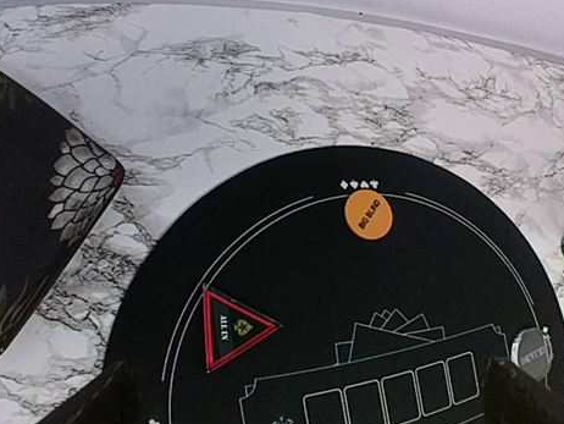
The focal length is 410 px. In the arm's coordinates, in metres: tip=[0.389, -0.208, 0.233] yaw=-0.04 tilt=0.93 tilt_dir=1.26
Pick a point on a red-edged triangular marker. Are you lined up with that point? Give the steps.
Red-edged triangular marker: at (235, 326)
Going straight down, the gripper lands at: (212, 369)
Error right in the picture ≈ 0.017 m
Error up in the picture ≈ 0.036 m
Picture right, in the arm's axes = (cos(yaw), sin(yaw)) = (cos(-0.04), sin(-0.04)) = (0.999, -0.040)
Picture up, in the arm's axes = (-sin(yaw), cos(yaw)) = (0.040, 0.999)
Move = error right · picture right + error up · picture up = 0.017 · (0.999, -0.040) + 0.036 · (0.040, 0.999) = (0.018, 0.035) m
New position = tip + move = (0.389, -0.208) + (0.018, 0.035) = (0.407, -0.173) m
Length of the move = √(0.018² + 0.035²) = 0.039 m
Lined up (within 0.02 m)? 0.039 ≥ 0.02, so no
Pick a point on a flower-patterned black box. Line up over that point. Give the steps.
Flower-patterned black box: at (10, 186)
Going straight down, the gripper lands at: (212, 369)
Error right in the picture ≈ -0.182 m
Error up in the picture ≈ 0.124 m
Picture right, in the arm's axes = (cos(yaw), sin(yaw)) = (cos(-0.04), sin(-0.04)) = (0.999, -0.040)
Picture up, in the arm's axes = (-sin(yaw), cos(yaw)) = (0.040, 0.999)
Move = error right · picture right + error up · picture up = -0.182 · (0.999, -0.040) + 0.124 · (0.040, 0.999) = (-0.177, 0.131) m
New position = tip + move = (0.389, -0.208) + (-0.177, 0.131) = (0.212, -0.077) m
Length of the move = √((-0.177)² + 0.131²) = 0.220 m
Lined up before moving (within 0.02 m)? 0.220 ≥ 0.02, so no
